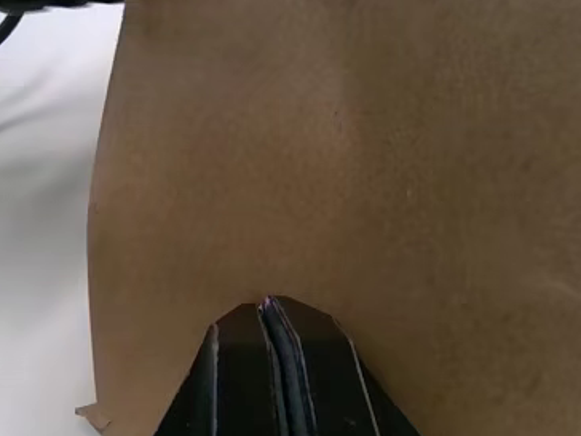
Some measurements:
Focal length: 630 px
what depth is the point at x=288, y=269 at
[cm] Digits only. 9.5
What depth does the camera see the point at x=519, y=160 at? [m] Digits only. 0.076
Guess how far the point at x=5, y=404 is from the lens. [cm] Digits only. 14.5
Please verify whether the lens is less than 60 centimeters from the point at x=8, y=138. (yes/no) Yes
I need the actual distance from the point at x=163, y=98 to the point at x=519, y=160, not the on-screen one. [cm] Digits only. 5.8
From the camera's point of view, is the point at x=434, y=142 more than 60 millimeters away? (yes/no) Yes
